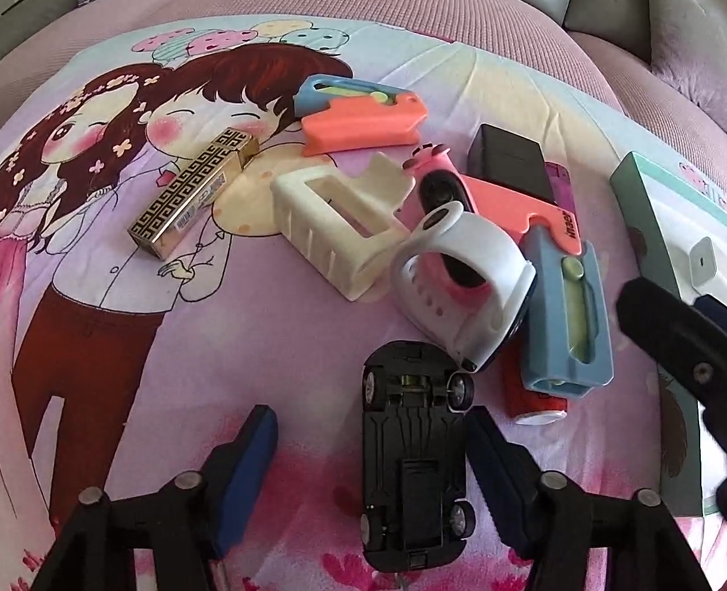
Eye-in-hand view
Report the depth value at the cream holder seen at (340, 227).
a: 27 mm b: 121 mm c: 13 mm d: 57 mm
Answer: b
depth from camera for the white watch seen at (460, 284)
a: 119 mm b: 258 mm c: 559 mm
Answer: a
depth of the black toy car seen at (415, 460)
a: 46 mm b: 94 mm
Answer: b
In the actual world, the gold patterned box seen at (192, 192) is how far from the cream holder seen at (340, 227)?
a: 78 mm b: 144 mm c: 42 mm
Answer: a
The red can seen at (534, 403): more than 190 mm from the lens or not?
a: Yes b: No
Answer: b
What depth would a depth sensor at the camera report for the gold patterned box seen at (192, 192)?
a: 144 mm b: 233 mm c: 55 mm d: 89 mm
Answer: a
